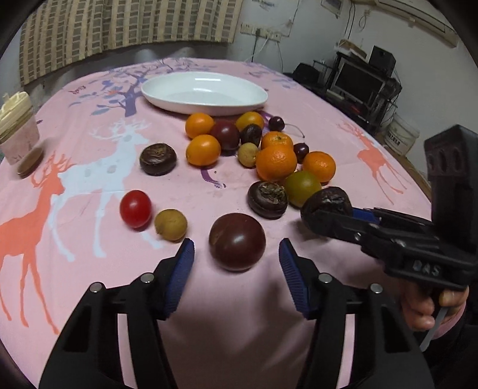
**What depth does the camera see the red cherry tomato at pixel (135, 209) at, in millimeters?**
Relative to the camera, the red cherry tomato at pixel (135, 209) sits at a depth of 127 millimeters.

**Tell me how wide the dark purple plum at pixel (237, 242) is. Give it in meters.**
A gripper closing on the dark purple plum at pixel (237, 242) needs an opening of about 0.039 meters.

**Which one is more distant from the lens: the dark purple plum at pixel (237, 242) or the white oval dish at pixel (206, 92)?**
In this photo, of the dark purple plum at pixel (237, 242) and the white oval dish at pixel (206, 92), the more distant one is the white oval dish.

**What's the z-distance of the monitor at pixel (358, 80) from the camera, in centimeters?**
The distance between the lens and the monitor at pixel (358, 80) is 103.2 centimeters.

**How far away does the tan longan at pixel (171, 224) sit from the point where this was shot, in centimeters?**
From where the picture was taken, the tan longan at pixel (171, 224) is about 12.8 centimeters away.

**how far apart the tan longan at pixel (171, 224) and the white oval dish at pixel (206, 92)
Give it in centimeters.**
The tan longan at pixel (171, 224) and the white oval dish at pixel (206, 92) sit about 33.8 centimeters from each other.

